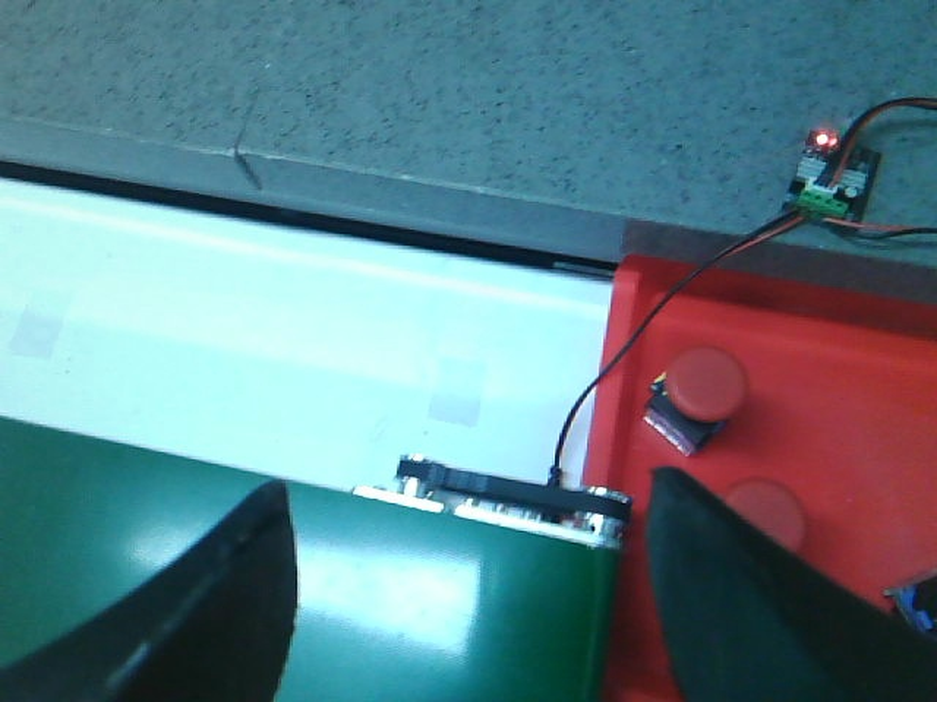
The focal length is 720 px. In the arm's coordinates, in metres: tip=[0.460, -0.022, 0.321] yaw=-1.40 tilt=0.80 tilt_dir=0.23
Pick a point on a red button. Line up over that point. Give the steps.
Red button: at (704, 383)
Going straight down, the gripper lands at: (515, 624)
Error right in the image ≈ 0.095 m
Error up in the image ≈ 0.102 m
Image right, in the arm's axes = (cos(yaw), sin(yaw)) = (cos(-1.40), sin(-1.40)) = (0.170, -0.985)
Image up, in the arm's axes = (-sin(yaw), cos(yaw)) = (0.985, 0.170)
Move = error right × image right + error up × image up = 0.095 × (0.170, -0.985) + 0.102 × (0.985, 0.170) = (0.117, -0.076) m
Target = tip + move = (0.460, -0.022) + (0.117, -0.076) = (0.577, -0.098) m
Length of the move = √(0.117² + (-0.076)²) = 0.140 m
Already lined up (within 0.02 m)? 0.140 ≥ 0.02, so no
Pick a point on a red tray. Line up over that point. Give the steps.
Red tray: at (835, 423)
Going straight down, the gripper lands at: (515, 624)
Error right in the image ≈ 0.180 m
Error up in the image ≈ 0.104 m
Image right, in the arm's axes = (cos(yaw), sin(yaw)) = (cos(-1.40), sin(-1.40)) = (0.170, -0.985)
Image up, in the arm's axes = (-sin(yaw), cos(yaw)) = (0.985, 0.170)
Move = error right × image right + error up × image up = 0.180 × (0.170, -0.985) + 0.104 × (0.985, 0.170) = (0.133, -0.160) m
Target = tip + move = (0.460, -0.022) + (0.133, -0.160) = (0.593, -0.182) m
Length of the move = √(0.133² + (-0.160)²) = 0.208 m
Already lined up (within 0.02 m)? 0.208 ≥ 0.02, so no
